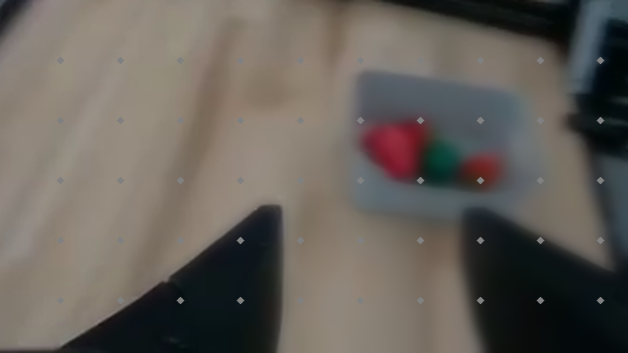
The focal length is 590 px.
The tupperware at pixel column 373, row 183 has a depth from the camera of 0.571 metres.
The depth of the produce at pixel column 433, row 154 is 0.626 metres.
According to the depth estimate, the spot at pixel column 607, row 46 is 0.870 metres from the camera.
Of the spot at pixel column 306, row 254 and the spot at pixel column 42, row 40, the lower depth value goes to the spot at pixel column 306, row 254.
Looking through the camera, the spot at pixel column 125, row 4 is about 0.758 metres away.
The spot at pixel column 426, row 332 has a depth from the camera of 0.546 metres.
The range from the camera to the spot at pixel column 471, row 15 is 0.874 metres.
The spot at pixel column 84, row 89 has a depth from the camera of 0.656 metres.
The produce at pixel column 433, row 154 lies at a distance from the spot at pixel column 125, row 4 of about 0.447 metres.
